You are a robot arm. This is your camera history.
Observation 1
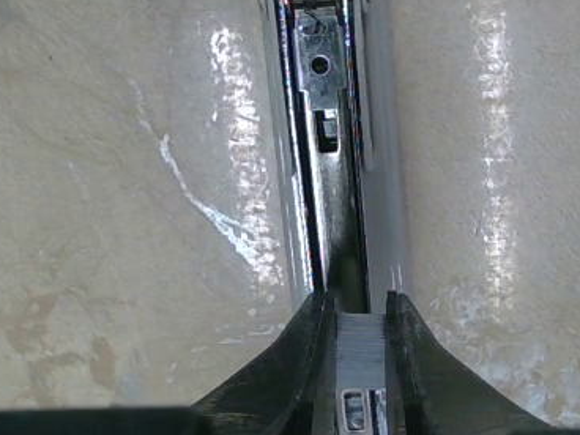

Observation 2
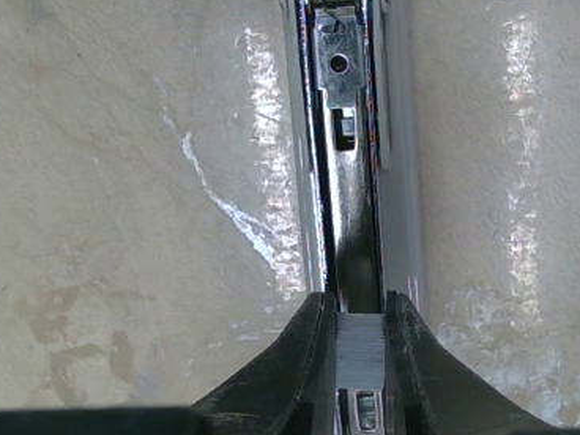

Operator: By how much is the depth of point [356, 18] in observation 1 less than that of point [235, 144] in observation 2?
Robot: 0.051 m
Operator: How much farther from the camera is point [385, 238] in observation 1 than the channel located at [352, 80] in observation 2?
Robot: 0.028 m
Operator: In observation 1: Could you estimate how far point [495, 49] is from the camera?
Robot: 0.161 m
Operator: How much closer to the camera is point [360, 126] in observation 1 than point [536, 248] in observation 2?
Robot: 0.036 m
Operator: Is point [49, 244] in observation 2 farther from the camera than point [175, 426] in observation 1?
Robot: yes
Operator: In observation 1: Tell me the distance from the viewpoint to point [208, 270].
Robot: 0.195 m
